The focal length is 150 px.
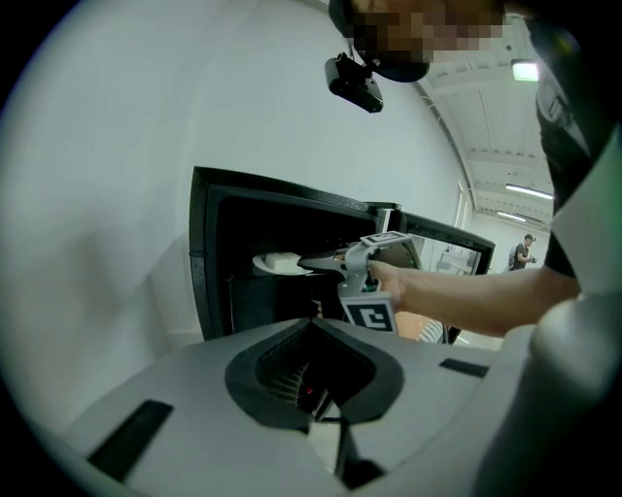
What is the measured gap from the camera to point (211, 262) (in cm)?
19.3

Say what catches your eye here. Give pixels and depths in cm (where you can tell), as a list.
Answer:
- plate (278, 262)
- cabinet (210, 262): 19.2 cm

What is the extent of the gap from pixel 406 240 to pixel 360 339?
170 mm

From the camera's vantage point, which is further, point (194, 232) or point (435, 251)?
point (435, 251)

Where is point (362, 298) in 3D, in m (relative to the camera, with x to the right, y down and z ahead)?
(0.051, 0.050, 0.135)

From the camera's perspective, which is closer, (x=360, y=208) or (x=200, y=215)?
(x=200, y=215)

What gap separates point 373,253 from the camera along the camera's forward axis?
0.662 ft

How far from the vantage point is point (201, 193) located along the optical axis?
0.517 feet

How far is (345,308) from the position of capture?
150 mm

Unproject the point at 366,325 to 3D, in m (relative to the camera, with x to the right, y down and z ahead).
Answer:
(0.061, 0.087, 0.146)

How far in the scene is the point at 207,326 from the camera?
0.213 metres

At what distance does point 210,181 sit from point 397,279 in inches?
10.65

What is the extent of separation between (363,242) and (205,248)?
233mm

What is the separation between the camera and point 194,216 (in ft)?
0.530

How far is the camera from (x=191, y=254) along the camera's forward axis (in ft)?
0.570

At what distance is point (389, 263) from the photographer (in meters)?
0.216

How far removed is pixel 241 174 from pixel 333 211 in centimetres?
16.8

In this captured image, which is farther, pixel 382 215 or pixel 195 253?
pixel 382 215
